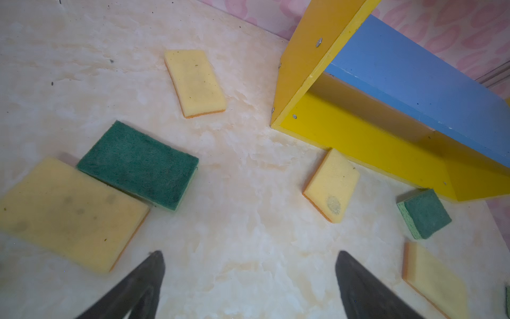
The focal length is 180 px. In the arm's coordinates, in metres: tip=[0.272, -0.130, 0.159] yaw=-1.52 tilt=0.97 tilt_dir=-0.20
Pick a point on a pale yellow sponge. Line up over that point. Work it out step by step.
Pale yellow sponge: pixel (61, 210)
Spot straight below the gripper: (204, 258)
Offset right in the picture ≈ -0.148 m
Offset up in the picture ≈ 0.041 m
Picture right, in the arm's axes = (cos(yaw), sin(yaw)) = (cos(-1.52), sin(-1.52)) = (0.051, -0.999)
Picture up, in the arm's axes = (-sin(yaw), cos(yaw)) = (0.999, 0.051)
Move = offset right × picture right + offset up × picture up = -0.148 × (0.051, -0.999) + 0.041 × (0.999, 0.051) = (0.033, 0.150) m
Target = tip + move = (0.272, -0.130) + (0.033, 0.150) = (0.305, 0.020) m
Distance to move = √(0.033² + 0.150²) = 0.154 m
Lined up before the move (within 0.02 m)? 0.154 ≥ 0.02, so no
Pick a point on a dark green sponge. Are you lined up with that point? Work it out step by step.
Dark green sponge: pixel (130, 161)
Spot straight below the gripper: (204, 258)
Offset right in the picture ≈ -0.102 m
Offset up in the picture ≈ 0.098 m
Picture right, in the arm's axes = (cos(yaw), sin(yaw)) = (cos(-1.52), sin(-1.52)) = (0.051, -0.999)
Picture up, in the arm's axes = (-sin(yaw), cos(yaw)) = (0.999, 0.051)
Move = offset right × picture right + offset up × picture up = -0.102 × (0.051, -0.999) + 0.098 × (0.999, 0.051) = (0.093, 0.107) m
Target = tip + move = (0.272, -0.130) + (0.093, 0.107) = (0.365, -0.023) m
Distance to move = √(0.093² + 0.107²) = 0.142 m
Lined up (within 0.02 m)? 0.142 ≥ 0.02, so no
